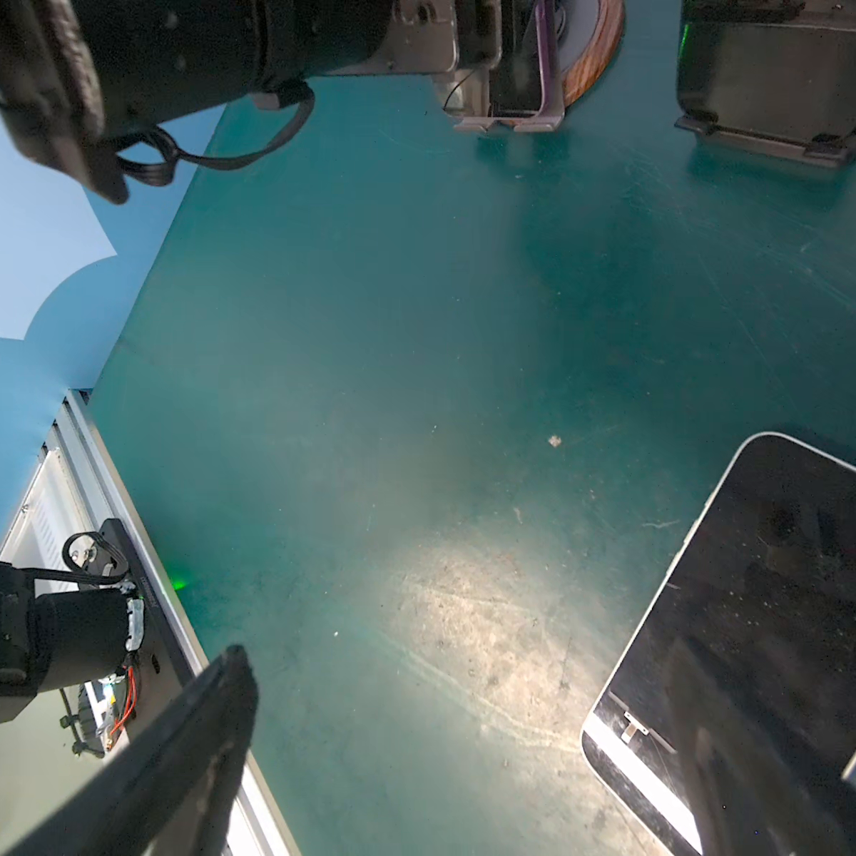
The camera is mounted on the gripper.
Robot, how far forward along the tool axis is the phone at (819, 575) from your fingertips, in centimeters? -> 6.8
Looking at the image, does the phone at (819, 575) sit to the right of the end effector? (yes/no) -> Yes.
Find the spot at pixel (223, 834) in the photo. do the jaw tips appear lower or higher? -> Higher.
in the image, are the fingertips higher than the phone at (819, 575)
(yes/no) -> No.
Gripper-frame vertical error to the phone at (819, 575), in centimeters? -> down: 3.7
